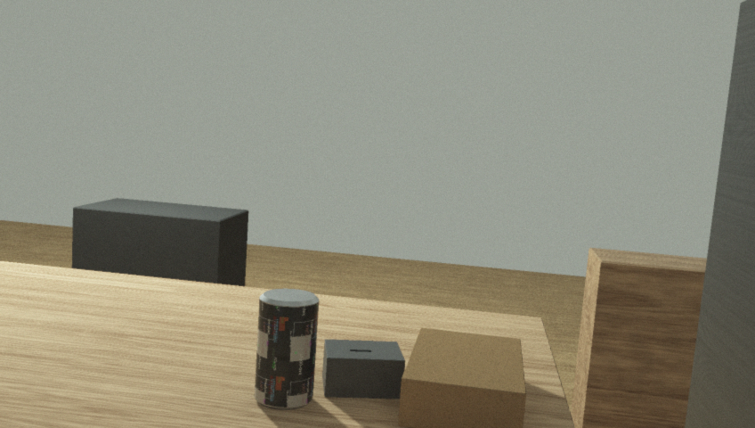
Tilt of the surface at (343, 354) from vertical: 89°
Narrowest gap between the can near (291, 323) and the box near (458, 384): 0.10 m
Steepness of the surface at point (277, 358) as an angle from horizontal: 90°
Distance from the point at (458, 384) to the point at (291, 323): 0.19 m
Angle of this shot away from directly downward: 83°
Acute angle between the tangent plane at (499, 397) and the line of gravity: 0°
